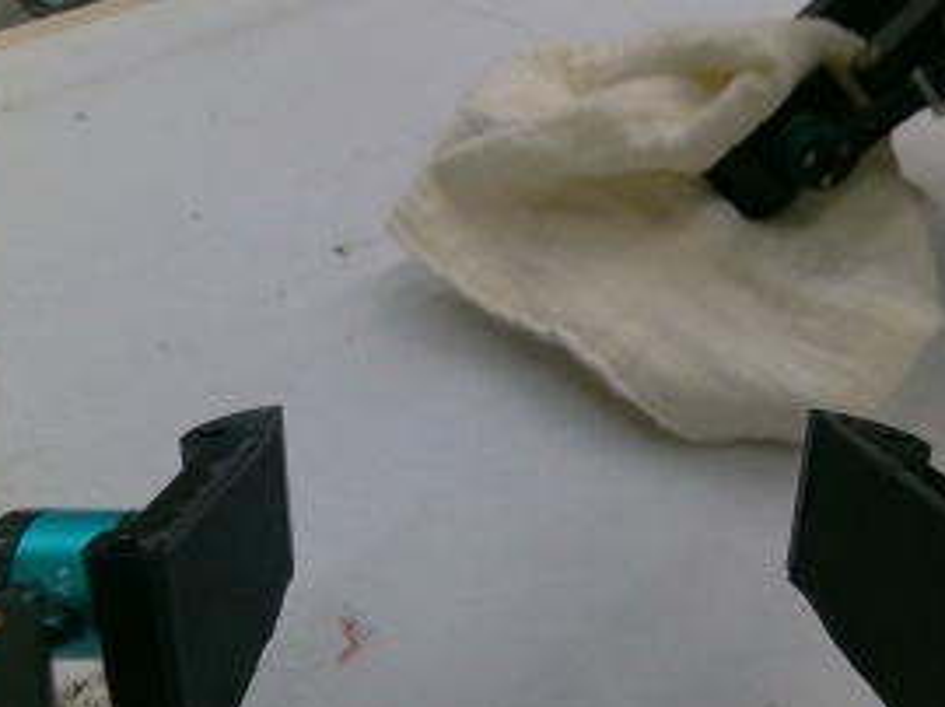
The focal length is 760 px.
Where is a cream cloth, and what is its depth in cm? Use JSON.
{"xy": [743, 323], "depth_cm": 20.3}
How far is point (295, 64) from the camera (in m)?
0.347
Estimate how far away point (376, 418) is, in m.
0.208
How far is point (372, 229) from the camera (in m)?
0.264
